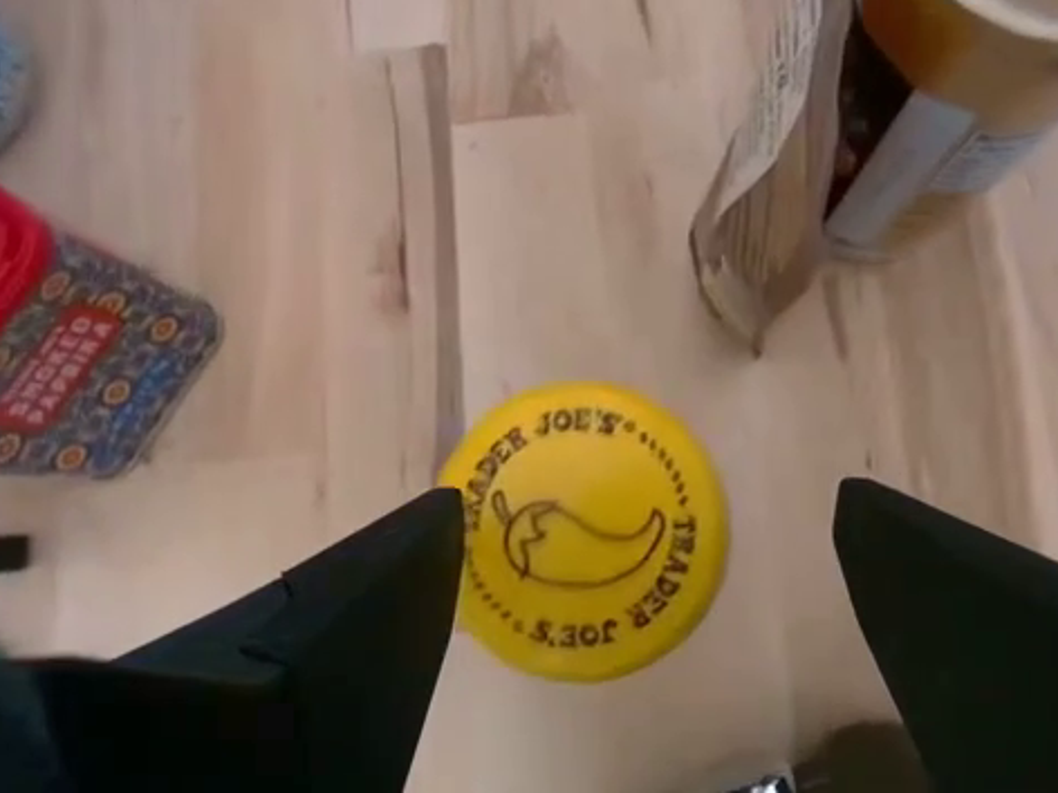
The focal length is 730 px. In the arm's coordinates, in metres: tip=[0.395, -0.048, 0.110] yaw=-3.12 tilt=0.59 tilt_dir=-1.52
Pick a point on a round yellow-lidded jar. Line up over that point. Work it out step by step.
Round yellow-lidded jar: pixel (581, 527)
Going straight down, the gripper lands at: (652, 525)
Error right in the picture ≈ -0.011 m
Error up in the picture ≈ 0.000 m
Picture right, in the arm's axes = (cos(yaw), sin(yaw)) = (cos(-3.12), sin(-3.12)) = (-1.000, -0.022)
Picture up, in the arm's axes = (-sin(yaw), cos(yaw)) = (0.022, -1.000)
Move = error right × picture right + error up × picture up = -0.011 × (-1.000, -0.022) + 0.000 × (0.022, -1.000) = (0.011, 0.000) m
New position = tip + move = (0.395, -0.048) + (0.011, 0.000) = (0.406, -0.048) m
Distance to move = √(0.011² + 0.000²) = 0.011 m
Lined up before the move (within 0.02 m)? 0.011 < 0.02, so yes
